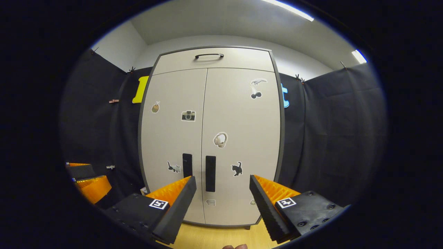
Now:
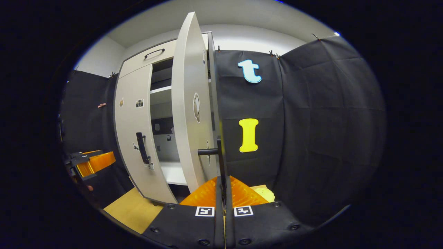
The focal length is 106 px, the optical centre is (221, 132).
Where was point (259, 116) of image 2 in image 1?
hidden
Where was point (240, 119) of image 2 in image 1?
hidden
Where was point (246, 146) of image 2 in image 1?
hidden
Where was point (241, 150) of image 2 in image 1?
hidden
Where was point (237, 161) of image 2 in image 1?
hidden
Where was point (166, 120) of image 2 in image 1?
hidden
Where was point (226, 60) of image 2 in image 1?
hidden
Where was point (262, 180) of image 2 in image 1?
hidden
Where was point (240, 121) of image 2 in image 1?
hidden
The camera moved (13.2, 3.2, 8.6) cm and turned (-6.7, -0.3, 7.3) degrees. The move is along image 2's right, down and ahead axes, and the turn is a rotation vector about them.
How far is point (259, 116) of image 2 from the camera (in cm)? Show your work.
In image 1: hidden, so can't triangulate
Estimated depth ≈ 64.6 cm
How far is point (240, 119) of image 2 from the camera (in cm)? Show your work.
In image 1: hidden, so can't triangulate
Estimated depth ≈ 65.4 cm
